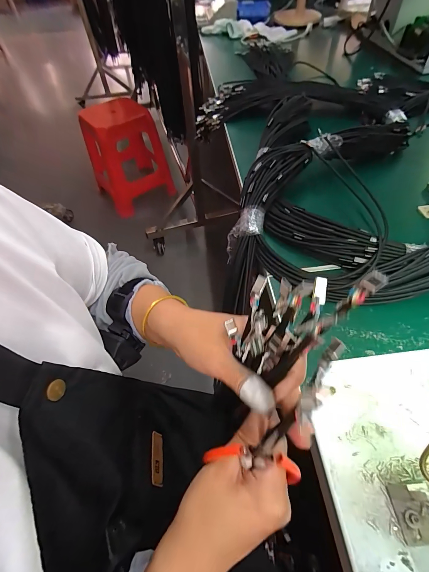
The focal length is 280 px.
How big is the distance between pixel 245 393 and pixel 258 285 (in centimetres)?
8.0

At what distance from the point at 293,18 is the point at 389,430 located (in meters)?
1.458

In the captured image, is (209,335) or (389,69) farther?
(389,69)

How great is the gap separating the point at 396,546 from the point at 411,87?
3.115ft

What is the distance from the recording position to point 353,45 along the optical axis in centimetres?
98.0

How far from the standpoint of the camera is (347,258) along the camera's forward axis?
0.395 metres

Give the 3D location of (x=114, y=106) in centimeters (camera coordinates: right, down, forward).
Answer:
(-50.4, -90.0, 142.5)

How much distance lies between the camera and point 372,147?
1.721 ft

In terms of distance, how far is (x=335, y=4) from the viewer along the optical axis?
1.277 meters

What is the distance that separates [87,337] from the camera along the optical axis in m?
0.256

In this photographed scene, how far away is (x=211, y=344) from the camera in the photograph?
218 millimetres

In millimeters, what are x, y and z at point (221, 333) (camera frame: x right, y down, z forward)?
(5, 36, 216)

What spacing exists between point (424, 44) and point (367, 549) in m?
1.172

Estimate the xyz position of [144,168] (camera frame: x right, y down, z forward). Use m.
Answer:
(-0.454, -0.758, 1.834)

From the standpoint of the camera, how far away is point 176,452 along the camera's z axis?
0.391 metres

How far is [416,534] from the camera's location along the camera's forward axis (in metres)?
0.230

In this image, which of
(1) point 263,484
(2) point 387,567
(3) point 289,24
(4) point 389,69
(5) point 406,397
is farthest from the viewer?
(3) point 289,24

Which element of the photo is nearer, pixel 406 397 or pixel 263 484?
pixel 263 484

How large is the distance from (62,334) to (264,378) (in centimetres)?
16.3

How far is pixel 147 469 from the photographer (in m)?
0.341

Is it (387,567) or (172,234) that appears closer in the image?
(387,567)

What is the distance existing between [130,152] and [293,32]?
100.6 cm

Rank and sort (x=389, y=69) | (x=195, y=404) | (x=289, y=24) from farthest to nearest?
(x=289, y=24)
(x=389, y=69)
(x=195, y=404)
